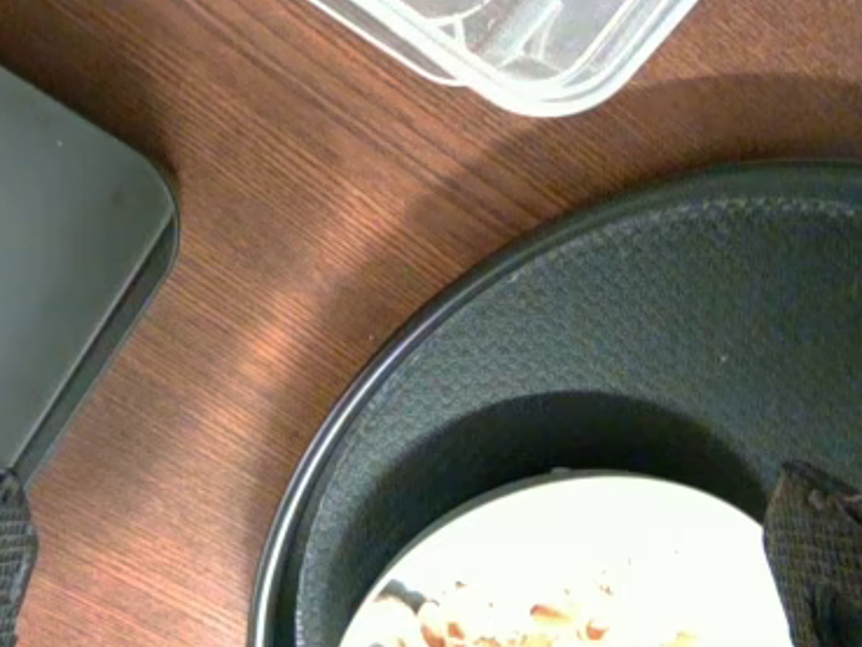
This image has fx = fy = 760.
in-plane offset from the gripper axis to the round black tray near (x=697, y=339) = right: 4 inches, down: 3 inches
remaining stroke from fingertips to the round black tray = 6 inches
